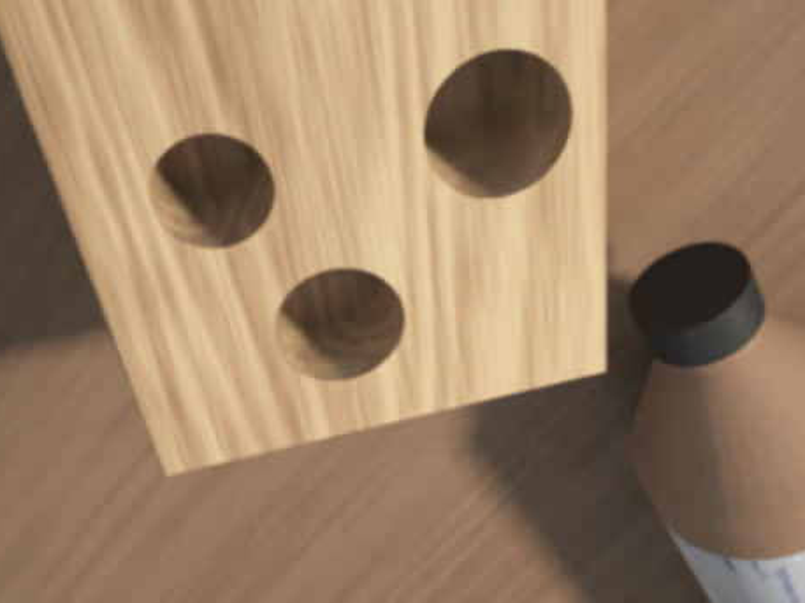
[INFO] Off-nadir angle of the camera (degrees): 33
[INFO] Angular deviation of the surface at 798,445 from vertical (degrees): 58
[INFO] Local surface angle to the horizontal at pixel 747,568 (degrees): 40
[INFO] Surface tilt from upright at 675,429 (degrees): 21
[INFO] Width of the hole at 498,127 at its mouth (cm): 2.7
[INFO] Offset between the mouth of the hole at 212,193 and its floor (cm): 2.3
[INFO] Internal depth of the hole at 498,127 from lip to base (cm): 3.1
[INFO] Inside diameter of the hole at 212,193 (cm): 2.1
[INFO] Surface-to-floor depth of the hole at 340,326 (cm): 2.3
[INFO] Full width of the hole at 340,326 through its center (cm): 2.5
